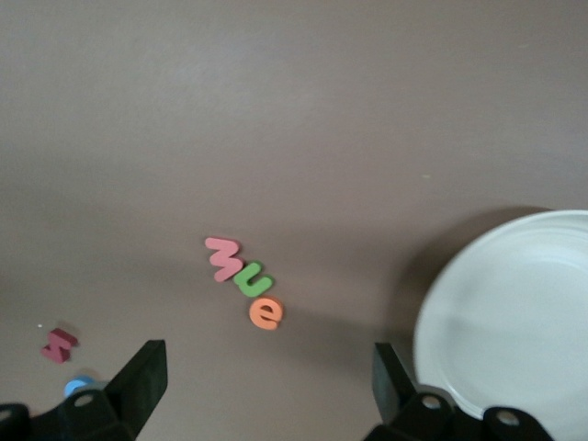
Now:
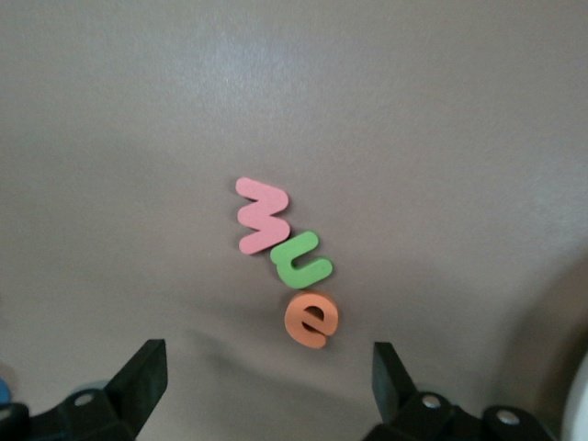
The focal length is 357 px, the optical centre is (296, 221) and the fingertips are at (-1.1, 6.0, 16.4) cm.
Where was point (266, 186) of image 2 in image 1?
[224, 240]
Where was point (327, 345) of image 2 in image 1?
[278, 327]
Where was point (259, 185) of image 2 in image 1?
[220, 240]
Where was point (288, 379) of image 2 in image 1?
[260, 350]
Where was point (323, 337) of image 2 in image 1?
[275, 322]
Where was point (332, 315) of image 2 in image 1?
[277, 309]
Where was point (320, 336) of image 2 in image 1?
[272, 322]
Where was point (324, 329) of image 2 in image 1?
[274, 318]
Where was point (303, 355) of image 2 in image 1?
[265, 335]
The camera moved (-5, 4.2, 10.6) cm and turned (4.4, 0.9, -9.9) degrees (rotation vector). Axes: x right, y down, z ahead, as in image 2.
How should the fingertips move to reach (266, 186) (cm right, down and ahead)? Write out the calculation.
In image 1: (224, 240)
Lens distortion: small
Without the rotation = (224, 240) rotated by (-4.4, -0.9, 9.9) degrees = (213, 254)
Shift in y = 254 − 186 = 68 px
Pixels from centre = 254 − 221 = 33 px
Depth = (focal length × move down − pixels from centre × move ahead) ÷ shift = (357 × 4.2 − 33 × 10.6) ÷ 68 = (1499.4 − 349.8) ÷ 68 = 1149.6 ÷ 68 = 16.9 cm
Right of the camera = (x − centre x) × depth ÷ focal length = (266 − 296) × 16.9 ÷ 357 = -1.4 cm
Down from the camera = (y − centre y) × depth ÷ focal length = (186 − 221) × 16.9 ÷ 357 = -1.7 cm
From the fingertips = (right, down, depth) − fingertips = (-1.4, -1.7, 16.9) − (-1.1, 6.0, 16.4) = (-0.3, -7.7, 0.5) cm
Between the fingers? no
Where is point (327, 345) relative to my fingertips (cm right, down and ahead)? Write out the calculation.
In image 1: (278, 327)
Lens distortion: small
Without the rotation = (278, 327) rotated by (-4.4, -0.9, 9.9) degrees = (251, 352)
Shift in x = 251 − 327 = -76 px
Pixels from centre = 251 − 296 = -45 px
Depth = (focal length × move right − pixels from centre × move ahead) ÷ shift = (357 × (-5) − (-45) × 10.6) ÷ (-76) = (-1785 − (-477)) ÷ (-76) = -1308 ÷ (-76) = 17.2 cm
Right of the camera = (x − centre x) × depth ÷ focal length = (327 − 296) × 17.2 ÷ 357 = 1.5 cm
Down from the camera = (y − centre y) × depth ÷ focal length = (345 − 221) × 17.2 ÷ 357 = 6.0 cm
From the fingertips = (right, down, depth) − fingertips = (1.5, 6.0, 17.2) − (-1.1, 6.0, 16.4) = (2.6, 0.0, 0.8) cm
Between the fingers? maybe
